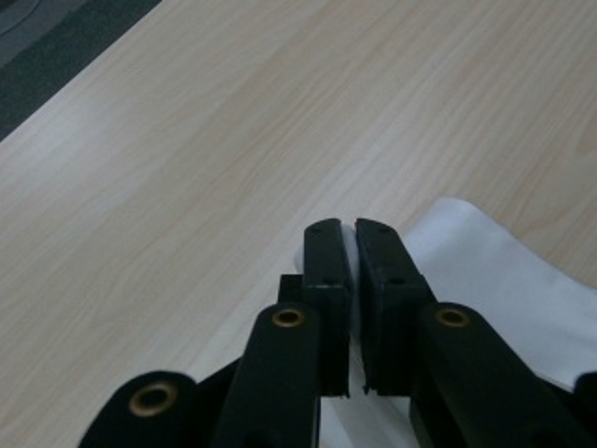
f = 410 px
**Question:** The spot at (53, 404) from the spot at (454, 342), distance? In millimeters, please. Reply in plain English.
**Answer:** I'd say 267 mm.

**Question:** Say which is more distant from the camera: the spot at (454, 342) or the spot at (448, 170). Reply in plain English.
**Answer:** It's the spot at (448, 170).

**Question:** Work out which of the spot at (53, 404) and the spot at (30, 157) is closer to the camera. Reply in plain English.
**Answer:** I'd say the spot at (53, 404).

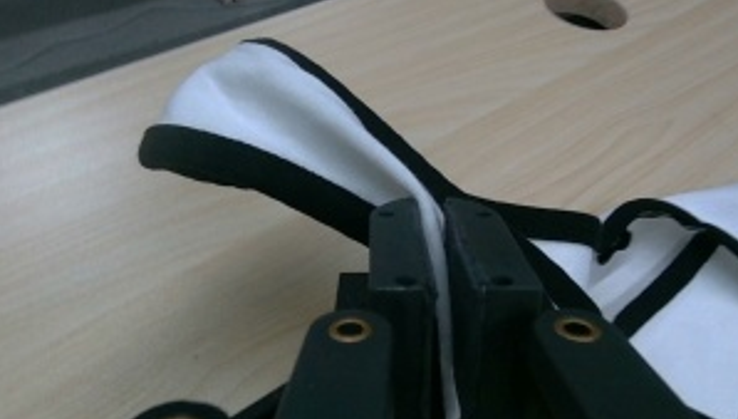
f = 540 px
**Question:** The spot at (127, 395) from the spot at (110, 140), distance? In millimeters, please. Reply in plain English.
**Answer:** I'd say 110 mm.

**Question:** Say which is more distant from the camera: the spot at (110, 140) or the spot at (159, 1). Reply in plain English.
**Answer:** It's the spot at (159, 1).

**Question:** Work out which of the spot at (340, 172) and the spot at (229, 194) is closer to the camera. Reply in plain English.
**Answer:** I'd say the spot at (340, 172).

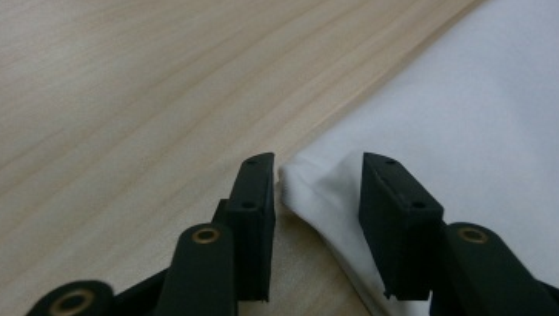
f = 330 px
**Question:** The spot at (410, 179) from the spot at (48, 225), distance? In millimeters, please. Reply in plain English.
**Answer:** I'd say 108 mm.

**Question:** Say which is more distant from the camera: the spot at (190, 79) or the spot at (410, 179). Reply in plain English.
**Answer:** It's the spot at (190, 79).

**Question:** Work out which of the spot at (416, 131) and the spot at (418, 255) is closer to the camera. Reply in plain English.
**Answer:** I'd say the spot at (418, 255).

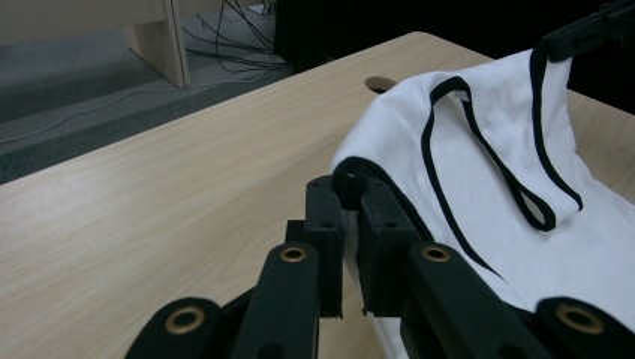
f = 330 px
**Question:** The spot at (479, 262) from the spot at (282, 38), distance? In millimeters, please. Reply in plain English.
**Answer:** I'd say 1355 mm.

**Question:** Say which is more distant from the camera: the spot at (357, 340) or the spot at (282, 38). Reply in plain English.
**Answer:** It's the spot at (282, 38).

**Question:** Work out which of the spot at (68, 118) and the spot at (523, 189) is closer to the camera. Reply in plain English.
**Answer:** I'd say the spot at (523, 189).

